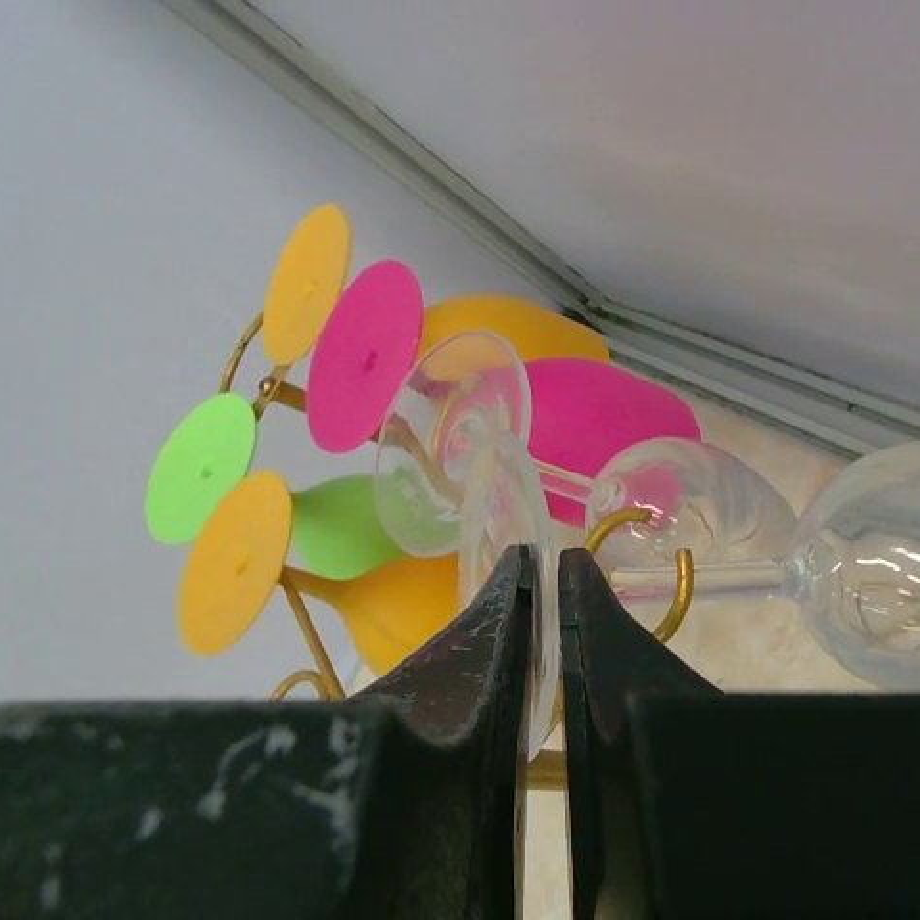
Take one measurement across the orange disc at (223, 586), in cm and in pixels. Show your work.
Real size ≈ 7.5 cm
Opposite edges: (191, 651), (279, 476)
Apparent size = √((279 − 191)² + (651 − 476)²) = 196 px
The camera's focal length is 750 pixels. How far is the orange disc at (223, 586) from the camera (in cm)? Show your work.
Depth = focal length × real size / apparent size = 750 × 7.5 / 196 = 28.7 cm
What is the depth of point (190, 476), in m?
0.349
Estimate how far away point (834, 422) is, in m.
0.545
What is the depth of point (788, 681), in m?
0.483
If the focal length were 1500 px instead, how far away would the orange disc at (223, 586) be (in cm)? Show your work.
Depth = focal length × real size / apparent size = 1500 × 7.5 / 196 = 57.4 cm
